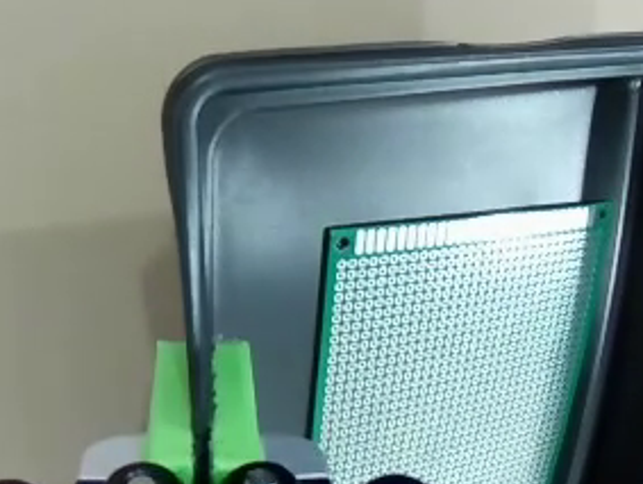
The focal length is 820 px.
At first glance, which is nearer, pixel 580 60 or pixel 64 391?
pixel 580 60

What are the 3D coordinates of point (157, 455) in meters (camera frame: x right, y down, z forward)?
(-0.023, 0.032, 0.116)

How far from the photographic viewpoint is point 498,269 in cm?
17.6

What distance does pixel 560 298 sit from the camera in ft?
0.61

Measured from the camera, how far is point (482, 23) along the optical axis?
0.22 metres

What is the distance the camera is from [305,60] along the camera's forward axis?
0.390 feet

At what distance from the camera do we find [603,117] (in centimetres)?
17.1

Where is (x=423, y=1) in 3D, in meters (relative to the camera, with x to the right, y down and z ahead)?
(0.029, -0.064, 0.213)

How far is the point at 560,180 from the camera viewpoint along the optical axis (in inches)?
6.81

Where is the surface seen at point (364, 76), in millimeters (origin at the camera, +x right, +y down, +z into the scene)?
(7, -25, 122)

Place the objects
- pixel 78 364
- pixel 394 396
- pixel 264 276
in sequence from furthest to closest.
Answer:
pixel 78 364 → pixel 394 396 → pixel 264 276

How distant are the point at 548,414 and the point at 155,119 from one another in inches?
4.79

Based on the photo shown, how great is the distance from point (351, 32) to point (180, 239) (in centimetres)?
10.4

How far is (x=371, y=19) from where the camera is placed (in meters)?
0.21

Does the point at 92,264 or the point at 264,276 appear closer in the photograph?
the point at 264,276

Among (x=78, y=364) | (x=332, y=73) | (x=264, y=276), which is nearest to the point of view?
(x=332, y=73)

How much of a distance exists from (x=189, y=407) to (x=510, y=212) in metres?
0.08

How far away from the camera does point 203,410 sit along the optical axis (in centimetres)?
12.6

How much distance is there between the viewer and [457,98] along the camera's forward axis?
15.9 cm

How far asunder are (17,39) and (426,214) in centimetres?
9.9

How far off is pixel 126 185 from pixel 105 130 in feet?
0.05

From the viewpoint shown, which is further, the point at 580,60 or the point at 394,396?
the point at 394,396

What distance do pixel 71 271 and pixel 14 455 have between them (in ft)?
0.18
